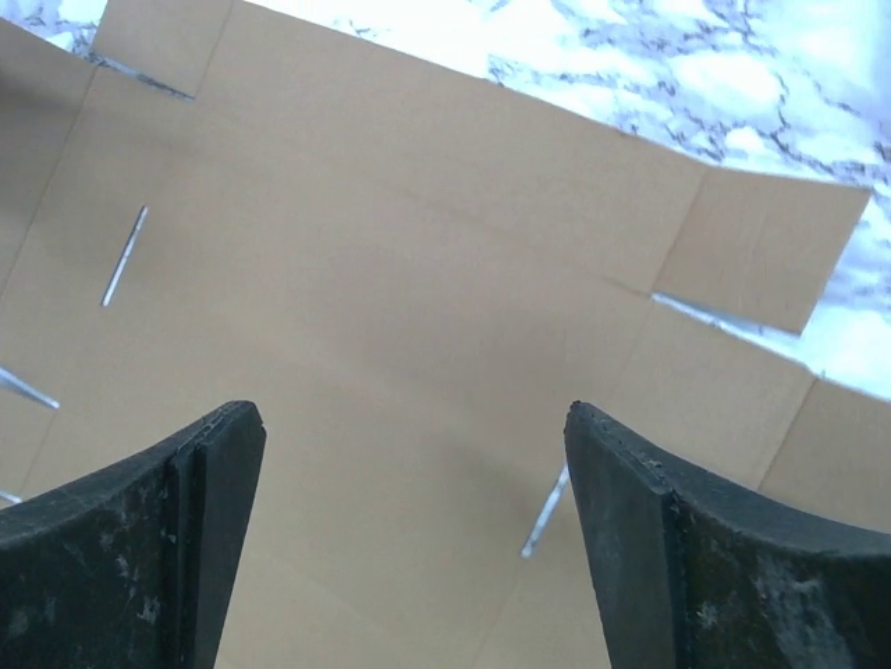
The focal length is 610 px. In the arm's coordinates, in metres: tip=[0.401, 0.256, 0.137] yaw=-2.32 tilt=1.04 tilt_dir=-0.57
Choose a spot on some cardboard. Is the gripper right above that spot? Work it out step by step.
Cardboard: pixel (409, 237)
Where the gripper would land: (500, 417)
Offset right in the image ≈ -0.039 m
Offset up in the image ≈ 0.084 m
Image right, in the arm's axes = (cos(yaw), sin(yaw)) = (cos(-2.32), sin(-2.32)) = (-0.681, -0.732)
Image up, in the arm's axes = (-sin(yaw), cos(yaw)) = (0.732, -0.681)
Move = offset right * image right + offset up * image up = -0.039 * (-0.681, -0.732) + 0.084 * (0.732, -0.681) = (0.088, -0.029) m
Target = tip + move = (0.401, 0.256) + (0.088, -0.029) = (0.489, 0.227) m
Length of the move = sqrt(0.088^2 + (-0.029)^2) = 0.093 m
Lined up (within 0.02 m)? 0.093 >= 0.02, so no
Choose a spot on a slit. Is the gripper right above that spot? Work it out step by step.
Slit: pixel (110, 289)
Where the gripper would land: (500, 417)
Offset right in the image ≈ -0.212 m
Offset up in the image ≈ 0.071 m
Image right, in the arm's axes = (cos(yaw), sin(yaw)) = (cos(-2.32), sin(-2.32)) = (-0.681, -0.732)
Image up, in the arm's axes = (-sin(yaw), cos(yaw)) = (0.732, -0.681)
Move = offset right * image right + offset up * image up = -0.212 * (-0.681, -0.732) + 0.071 * (0.732, -0.681) = (0.196, 0.107) m
Target = tip + move = (0.401, 0.256) + (0.196, 0.107) = (0.597, 0.363) m
Length of the move = sqrt(0.196^2 + 0.107^2) = 0.223 m
Lined up (within 0.02 m)? 0.223 >= 0.02, so no
